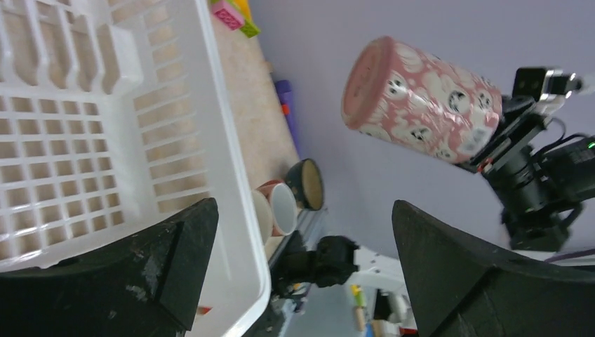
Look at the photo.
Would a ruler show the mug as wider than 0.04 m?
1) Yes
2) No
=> 1)
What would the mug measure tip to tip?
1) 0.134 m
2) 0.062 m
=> 1)
